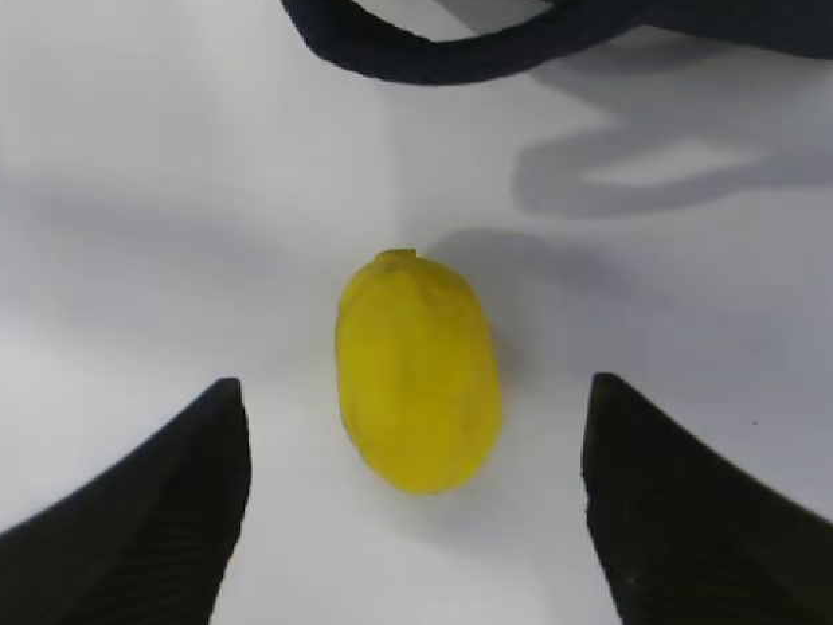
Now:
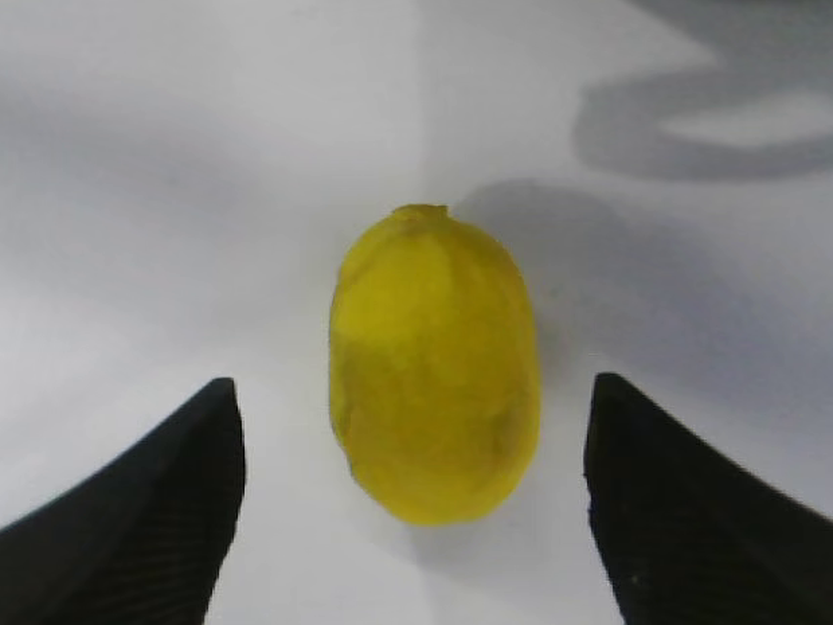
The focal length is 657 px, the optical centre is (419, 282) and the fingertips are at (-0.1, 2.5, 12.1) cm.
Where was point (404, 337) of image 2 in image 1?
[390, 347]
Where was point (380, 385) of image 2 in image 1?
[376, 384]
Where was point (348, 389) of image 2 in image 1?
[352, 391]
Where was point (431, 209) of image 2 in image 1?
[404, 252]
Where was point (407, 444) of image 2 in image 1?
[400, 427]
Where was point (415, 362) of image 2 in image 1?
[400, 365]
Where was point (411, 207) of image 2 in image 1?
[389, 252]
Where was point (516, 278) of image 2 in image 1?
[471, 298]
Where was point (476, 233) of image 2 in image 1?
[439, 267]
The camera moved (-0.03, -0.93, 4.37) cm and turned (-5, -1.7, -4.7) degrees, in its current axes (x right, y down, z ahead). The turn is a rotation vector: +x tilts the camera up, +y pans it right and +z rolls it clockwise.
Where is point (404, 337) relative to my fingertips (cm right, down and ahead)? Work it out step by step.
In image 1: (390, 347)
Lens distortion: small
With the camera's turn undone = (390, 347) rotated by (5, 1.7, 4.7) degrees = (407, 288)
Shift in y = 288 - 337 = -49 px
Pixels from centre = 288 - 282 = 6 px
Depth = (focal length * move down - pixels from centre * move ahead) / shift = (657 * (-0.93) - 6 * 4.37) / (-49) = (-611.01 - 26.22) / (-49) = -637.23 / (-49) = 13.0 cm
Right of the camera = (x - centre x) * depth / focal length = (404 - 419) * 13.0 / 657 = -0.3 cm
Down from the camera = (y - centre y) * depth / focal length = (337 - 282) * 13.0 / 657 = 1.1 cm
From the fingertips = (right, down, depth) - fingertips = (-0.3, 1.1, 13.0) - (-0.1, 2.5, 12.1) = (-0.2, -1.4, 0.9) cm
Between the fingers? maybe
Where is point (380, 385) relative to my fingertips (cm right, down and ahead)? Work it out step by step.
In image 1: (376, 384)
Lens distortion: small
With the camera's turn undone = (376, 384) rotated by (5, 1.7, 4.7) degrees = (390, 323)
Shift in y = 323 - 385 = -62 px
Pixels from centre = 323 - 282 = 41 px
Depth = (focal length * move down - pixels from centre * move ahead) / shift = (657 * (-0.93) - 41 * 4.37) / (-62) = (-611.01 - 179.17) / (-62) = -790.18 / (-62) = 12.7 cm
Right of the camera = (x - centre x) * depth / focal length = (380 - 419) * 12.7 / 657 = -0.8 cm
Down from the camera = (y - centre y) * depth / focal length = (385 - 282) * 12.7 / 657 = 2.0 cm
From the fingertips = (right, down, depth) - fingertips = (-0.8, 2.0, 12.7) - (-0.1, 2.5, 12.1) = (-0.7, -0.5, 0.6) cm
Between the fingers? maybe
